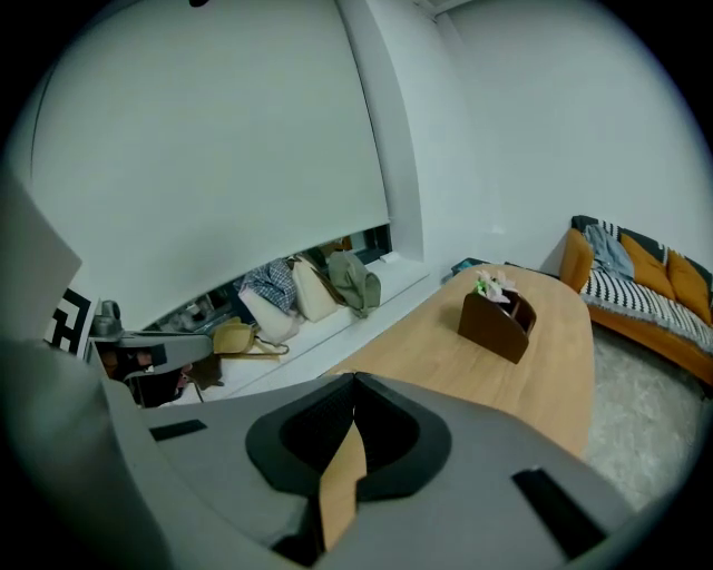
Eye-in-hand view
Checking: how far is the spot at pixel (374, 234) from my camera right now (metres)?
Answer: 1.137 m
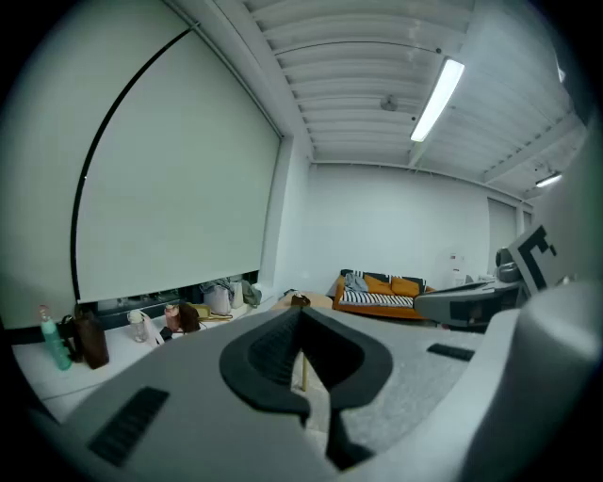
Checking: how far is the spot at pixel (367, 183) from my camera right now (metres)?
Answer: 2.506 m
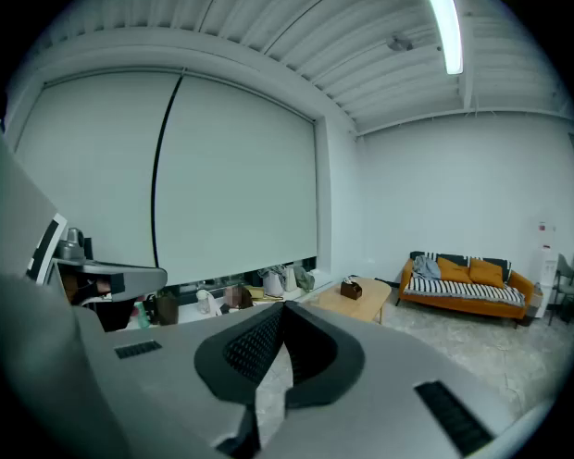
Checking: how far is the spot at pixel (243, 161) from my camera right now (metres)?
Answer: 1.179 m
